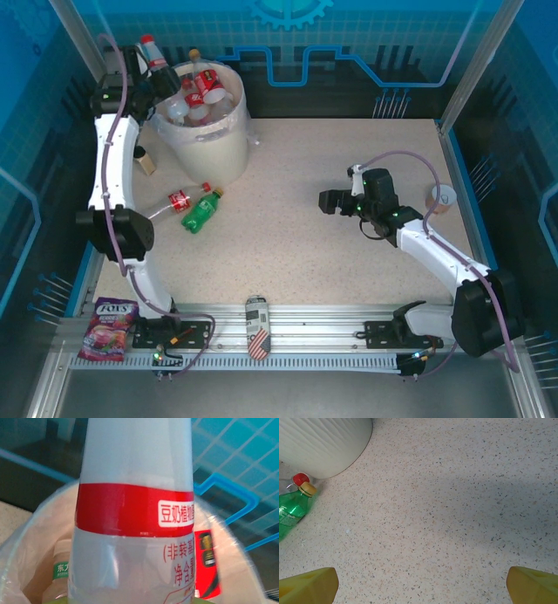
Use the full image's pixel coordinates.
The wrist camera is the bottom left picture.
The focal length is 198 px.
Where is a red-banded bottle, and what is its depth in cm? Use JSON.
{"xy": [132, 541], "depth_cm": 5.6}
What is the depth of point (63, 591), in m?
0.210
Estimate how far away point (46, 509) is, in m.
0.159
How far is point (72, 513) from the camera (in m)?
0.216
